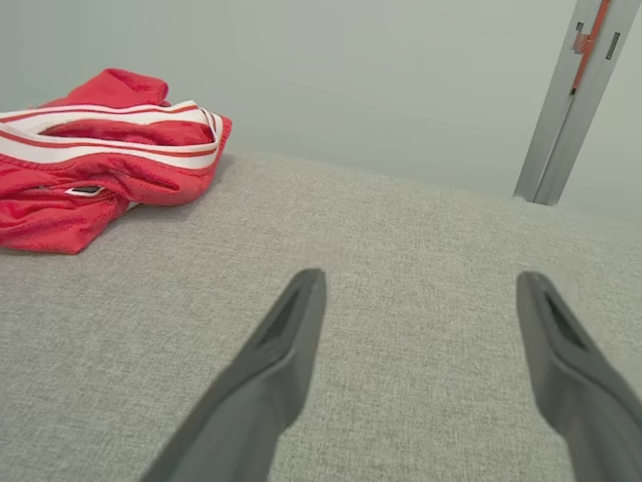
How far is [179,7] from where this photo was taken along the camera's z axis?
698 millimetres

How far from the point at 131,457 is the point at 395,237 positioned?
0.205 meters

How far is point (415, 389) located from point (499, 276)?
4.67 inches

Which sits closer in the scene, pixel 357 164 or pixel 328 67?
pixel 328 67

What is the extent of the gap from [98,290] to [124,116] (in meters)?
0.138

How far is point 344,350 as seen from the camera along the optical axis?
0.239 m

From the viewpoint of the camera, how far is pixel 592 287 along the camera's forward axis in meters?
0.296

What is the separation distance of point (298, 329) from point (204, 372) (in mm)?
155

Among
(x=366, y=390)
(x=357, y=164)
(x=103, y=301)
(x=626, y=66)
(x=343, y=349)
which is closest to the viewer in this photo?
(x=366, y=390)

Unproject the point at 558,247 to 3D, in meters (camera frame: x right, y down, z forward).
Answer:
(0.183, 0.004, 0.341)

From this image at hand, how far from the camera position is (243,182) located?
39.0 centimetres

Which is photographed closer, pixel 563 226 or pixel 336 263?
pixel 336 263

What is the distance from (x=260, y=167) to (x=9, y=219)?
0.611ft

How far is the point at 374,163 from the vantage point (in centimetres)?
74.7

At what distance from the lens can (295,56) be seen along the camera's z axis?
2.281 feet

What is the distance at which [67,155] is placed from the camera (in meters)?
0.319

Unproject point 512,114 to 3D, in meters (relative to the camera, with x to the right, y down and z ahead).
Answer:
(0.278, -0.187, 0.662)

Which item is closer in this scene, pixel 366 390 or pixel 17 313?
pixel 366 390

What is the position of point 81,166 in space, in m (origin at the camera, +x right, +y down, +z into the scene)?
(-0.141, -0.045, 0.311)

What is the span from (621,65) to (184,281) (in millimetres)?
636

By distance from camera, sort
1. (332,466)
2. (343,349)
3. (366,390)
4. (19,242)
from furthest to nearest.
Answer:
(19,242) > (343,349) > (366,390) > (332,466)

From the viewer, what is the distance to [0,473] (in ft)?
0.619

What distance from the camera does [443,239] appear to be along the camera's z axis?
0.334 m
